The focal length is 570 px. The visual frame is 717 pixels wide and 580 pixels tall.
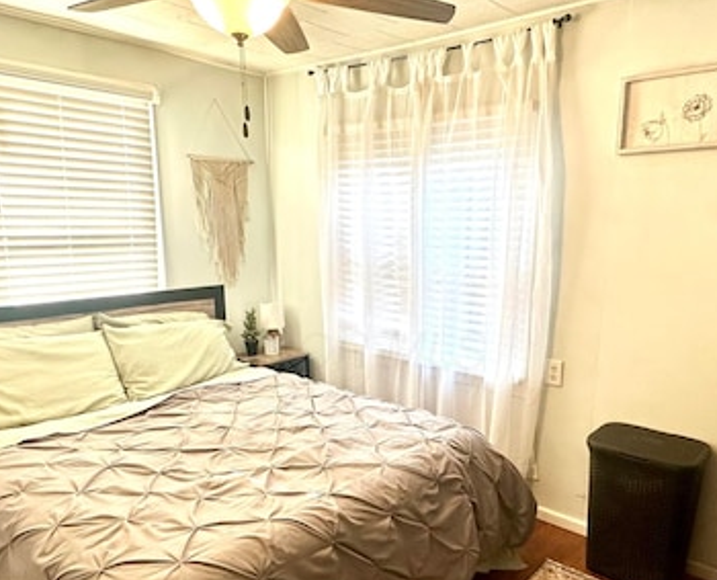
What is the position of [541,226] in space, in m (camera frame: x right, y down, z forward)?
(0.86, -0.28, 2.74)

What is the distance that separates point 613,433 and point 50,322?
2.81 m

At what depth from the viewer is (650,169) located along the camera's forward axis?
8.23 ft

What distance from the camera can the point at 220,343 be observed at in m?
3.23

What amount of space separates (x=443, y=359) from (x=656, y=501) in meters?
1.29

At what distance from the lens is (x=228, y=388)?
2911mm

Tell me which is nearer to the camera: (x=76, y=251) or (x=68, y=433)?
(x=68, y=433)

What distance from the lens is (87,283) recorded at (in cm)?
314

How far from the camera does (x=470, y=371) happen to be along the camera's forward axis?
10.2 ft

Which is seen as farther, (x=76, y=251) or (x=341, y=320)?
(x=341, y=320)

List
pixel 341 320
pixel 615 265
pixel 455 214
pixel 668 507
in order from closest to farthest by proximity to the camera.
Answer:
pixel 668 507 < pixel 615 265 < pixel 455 214 < pixel 341 320

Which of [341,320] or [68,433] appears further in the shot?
[341,320]

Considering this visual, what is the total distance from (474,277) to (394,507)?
1517 mm

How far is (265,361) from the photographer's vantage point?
3.63 meters

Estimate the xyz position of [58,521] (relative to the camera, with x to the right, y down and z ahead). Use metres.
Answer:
(-0.90, 0.70, 1.63)

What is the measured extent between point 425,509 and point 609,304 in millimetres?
1350

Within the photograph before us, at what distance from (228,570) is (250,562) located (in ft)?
0.23

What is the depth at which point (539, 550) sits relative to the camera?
264cm

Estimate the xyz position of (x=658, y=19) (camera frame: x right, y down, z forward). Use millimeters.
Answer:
(1218, -1077, 2458)

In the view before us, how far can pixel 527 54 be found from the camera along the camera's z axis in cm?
280

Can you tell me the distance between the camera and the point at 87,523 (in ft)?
5.29

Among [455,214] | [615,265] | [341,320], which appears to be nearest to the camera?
[615,265]

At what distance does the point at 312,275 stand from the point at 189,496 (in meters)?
2.26
